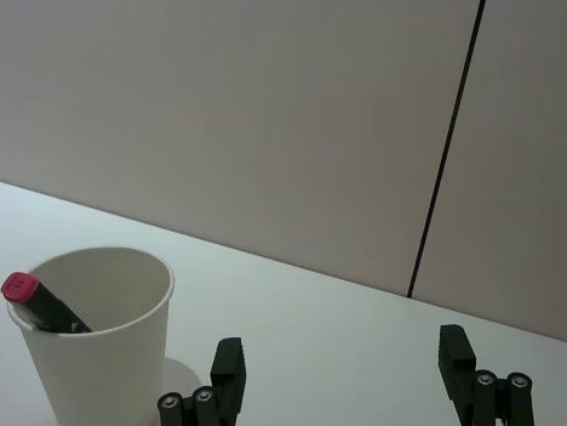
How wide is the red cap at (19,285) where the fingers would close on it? 1.7 cm
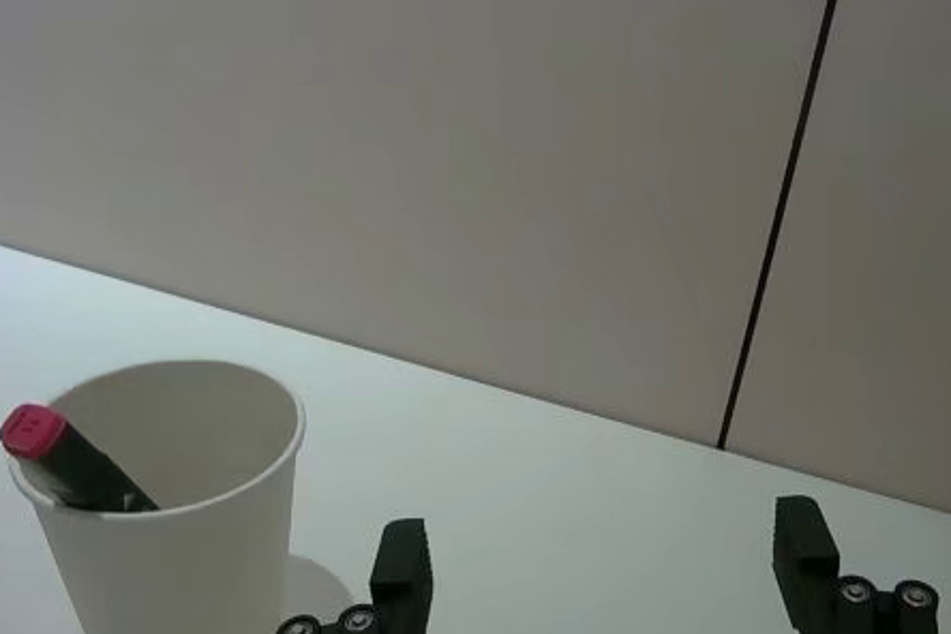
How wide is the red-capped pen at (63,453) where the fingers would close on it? 2.3 cm
